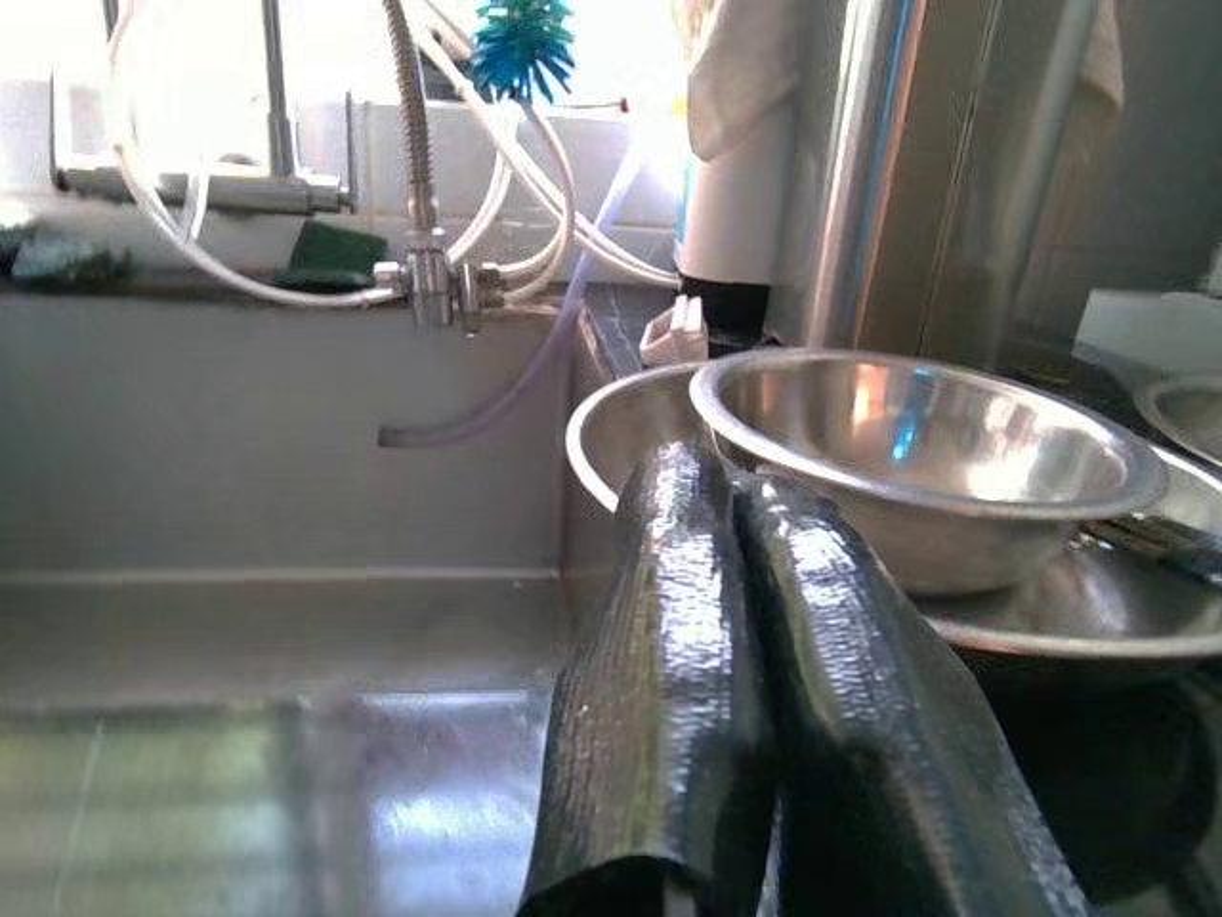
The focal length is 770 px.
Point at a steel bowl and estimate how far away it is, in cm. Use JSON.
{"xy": [965, 472], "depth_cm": 23.3}
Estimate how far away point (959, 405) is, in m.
0.239
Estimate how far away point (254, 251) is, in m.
0.559
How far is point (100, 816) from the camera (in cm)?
12.2
